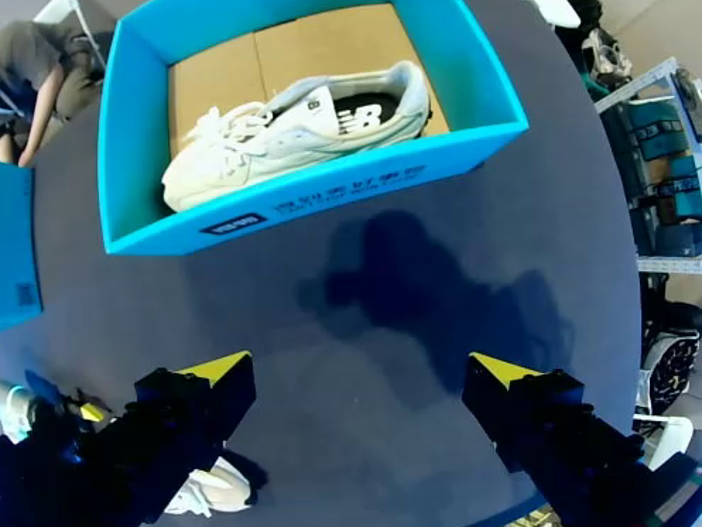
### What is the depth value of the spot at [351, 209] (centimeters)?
Approx. 33.1 centimetres

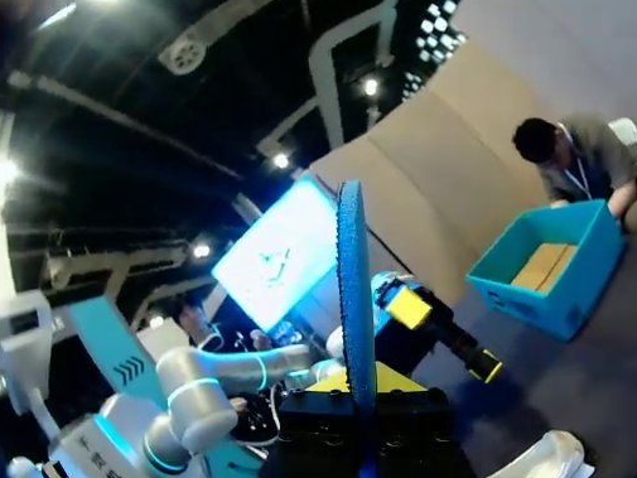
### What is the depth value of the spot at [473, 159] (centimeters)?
Approx. 209.8 centimetres

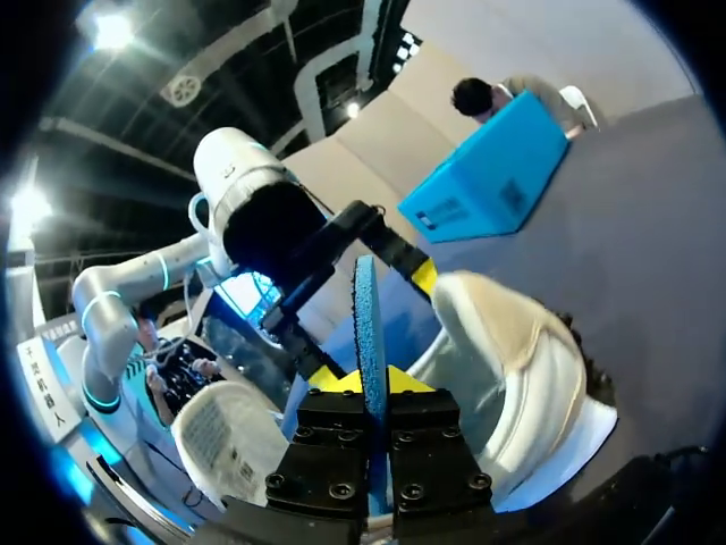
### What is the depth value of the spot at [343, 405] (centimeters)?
Approx. 7.6 centimetres

